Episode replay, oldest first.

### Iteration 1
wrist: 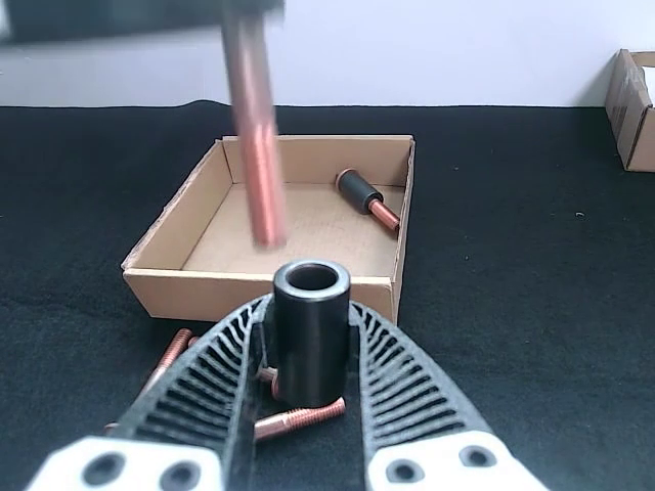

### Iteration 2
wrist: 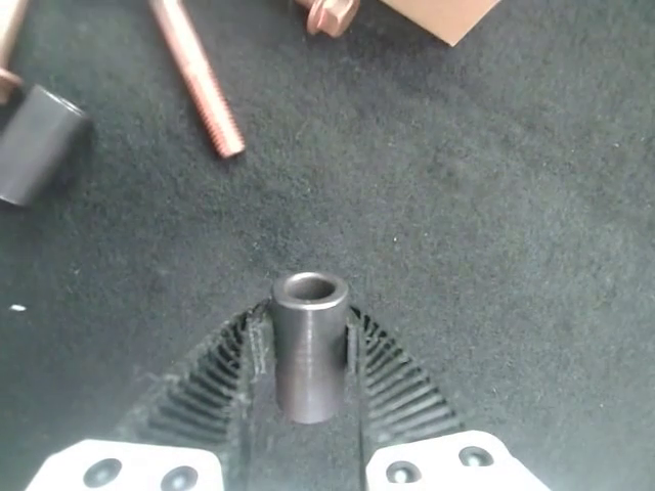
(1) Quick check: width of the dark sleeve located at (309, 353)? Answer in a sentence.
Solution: In reality, the dark sleeve located at (309, 353) is 0.7 in wide.

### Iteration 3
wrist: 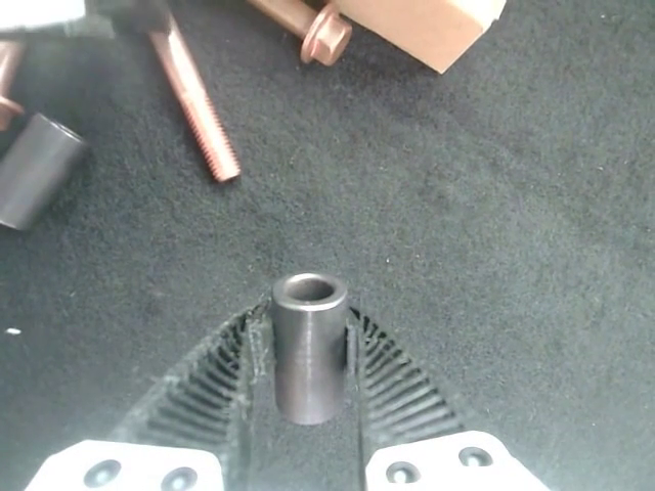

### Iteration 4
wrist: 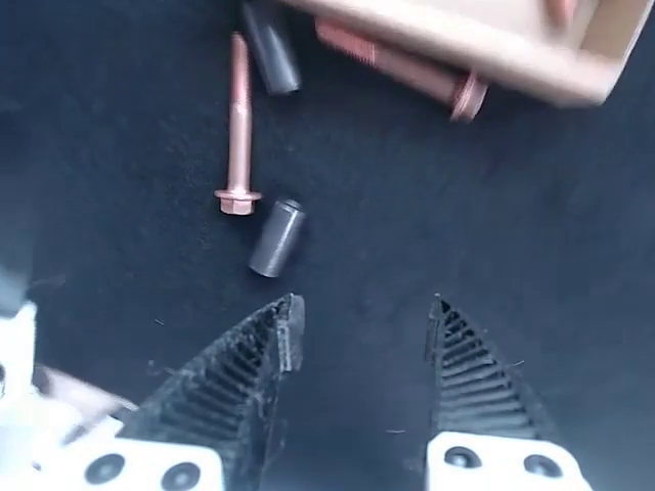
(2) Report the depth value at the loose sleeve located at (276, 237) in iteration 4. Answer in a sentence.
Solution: Seen from the camera, the loose sleeve located at (276, 237) in iteration 4 lies at a depth of 8.6 in.
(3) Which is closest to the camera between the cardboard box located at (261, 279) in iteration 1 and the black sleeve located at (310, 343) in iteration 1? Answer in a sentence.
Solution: For the cardboard box located at (261, 279) in iteration 1 versus the black sleeve located at (310, 343) in iteration 1, closer to the camera is the black sleeve.
